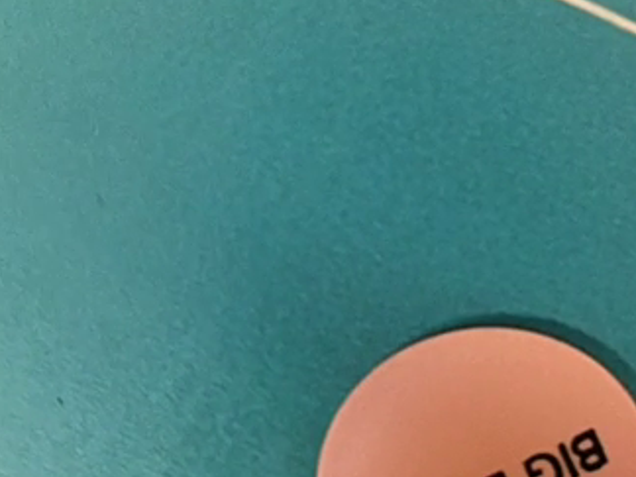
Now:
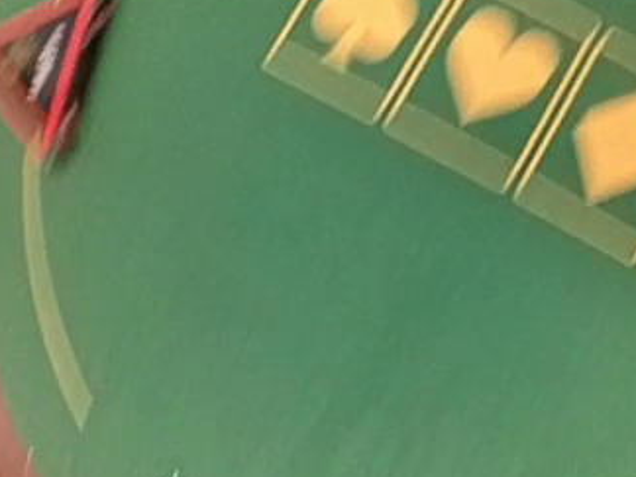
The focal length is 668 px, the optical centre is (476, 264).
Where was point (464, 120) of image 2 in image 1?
out of view
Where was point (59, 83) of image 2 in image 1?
out of view
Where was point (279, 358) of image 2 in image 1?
[72, 359]
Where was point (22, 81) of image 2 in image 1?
out of view
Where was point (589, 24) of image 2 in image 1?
out of view
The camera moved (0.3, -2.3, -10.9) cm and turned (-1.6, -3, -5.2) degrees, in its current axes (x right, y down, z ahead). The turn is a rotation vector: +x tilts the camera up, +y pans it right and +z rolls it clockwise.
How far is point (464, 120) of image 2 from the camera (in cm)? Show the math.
Same point in image 1: out of view, so can't triangulate
Depth by eye ≈ 20.0 cm
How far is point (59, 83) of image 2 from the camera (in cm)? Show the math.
Same point in image 1: out of view, so can't triangulate
Depth by eye ≈ 19.1 cm
